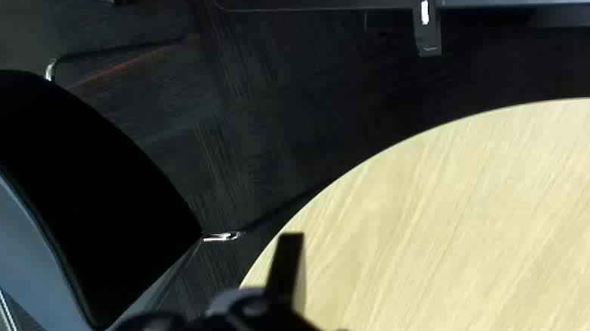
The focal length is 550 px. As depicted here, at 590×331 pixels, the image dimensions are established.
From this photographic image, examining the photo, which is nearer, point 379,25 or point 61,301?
point 61,301

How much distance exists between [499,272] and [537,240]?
5.2cm

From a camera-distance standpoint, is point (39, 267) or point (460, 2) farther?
point (39, 267)

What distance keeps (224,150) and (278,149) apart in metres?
0.147

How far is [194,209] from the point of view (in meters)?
1.497

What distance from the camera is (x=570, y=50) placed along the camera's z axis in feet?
3.837

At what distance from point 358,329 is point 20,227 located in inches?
29.93

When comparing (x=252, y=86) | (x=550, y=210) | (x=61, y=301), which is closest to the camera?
(x=550, y=210)

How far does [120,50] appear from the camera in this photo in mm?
1501

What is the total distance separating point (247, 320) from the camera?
111 mm

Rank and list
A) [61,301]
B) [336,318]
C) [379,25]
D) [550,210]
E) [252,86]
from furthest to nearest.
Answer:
[252,86], [379,25], [61,301], [336,318], [550,210]

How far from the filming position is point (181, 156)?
1.490 meters

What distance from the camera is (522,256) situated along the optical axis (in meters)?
0.557

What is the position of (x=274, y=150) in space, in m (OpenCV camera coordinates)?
(-0.049, -0.036, 1.411)

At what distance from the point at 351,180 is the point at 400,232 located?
7.8cm

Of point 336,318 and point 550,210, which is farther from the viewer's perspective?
point 336,318

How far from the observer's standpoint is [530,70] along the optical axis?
120.1cm

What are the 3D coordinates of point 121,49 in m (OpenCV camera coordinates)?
(-0.444, -0.300, 1.500)

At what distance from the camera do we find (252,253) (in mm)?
1475

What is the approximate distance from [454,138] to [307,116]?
2.706 ft

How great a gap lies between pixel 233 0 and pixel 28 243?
2.584 ft

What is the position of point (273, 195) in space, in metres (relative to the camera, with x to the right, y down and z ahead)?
(-0.054, 0.079, 1.430)

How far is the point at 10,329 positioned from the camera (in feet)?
5.778
